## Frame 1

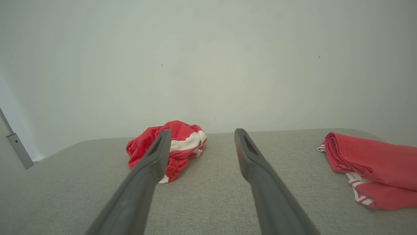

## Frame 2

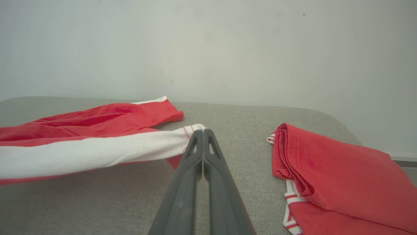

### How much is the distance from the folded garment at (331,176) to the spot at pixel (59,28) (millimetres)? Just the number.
817

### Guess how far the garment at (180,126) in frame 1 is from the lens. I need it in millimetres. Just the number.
393

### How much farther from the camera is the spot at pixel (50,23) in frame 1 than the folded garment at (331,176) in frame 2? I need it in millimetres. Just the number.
455

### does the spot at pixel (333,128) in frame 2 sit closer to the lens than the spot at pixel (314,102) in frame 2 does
yes

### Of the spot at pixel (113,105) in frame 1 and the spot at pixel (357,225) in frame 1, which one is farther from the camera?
spot at pixel (113,105) in frame 1

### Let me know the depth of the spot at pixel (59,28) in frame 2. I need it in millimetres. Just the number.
499

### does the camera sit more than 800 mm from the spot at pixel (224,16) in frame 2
no

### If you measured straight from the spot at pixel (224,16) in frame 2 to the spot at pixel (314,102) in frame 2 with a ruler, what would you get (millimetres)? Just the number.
392

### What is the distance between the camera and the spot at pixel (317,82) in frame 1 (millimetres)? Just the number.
561

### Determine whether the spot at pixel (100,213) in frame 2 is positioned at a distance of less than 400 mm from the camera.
yes

